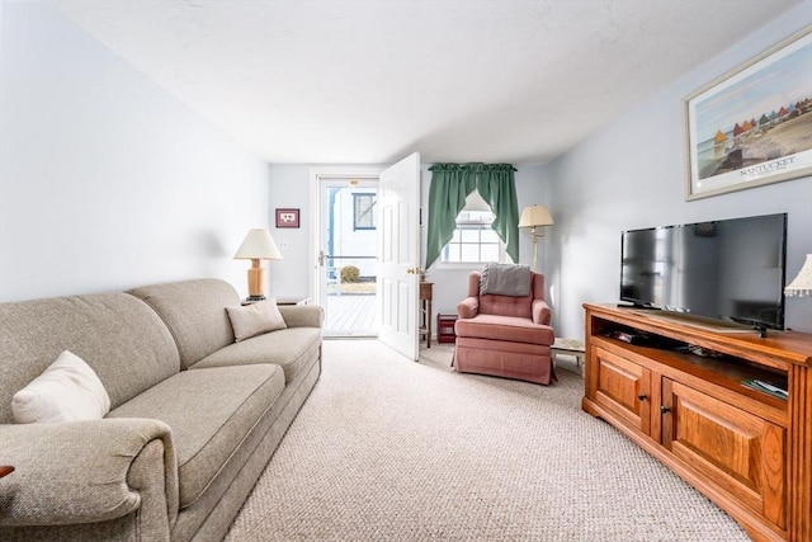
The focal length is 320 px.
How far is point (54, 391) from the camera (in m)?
1.04
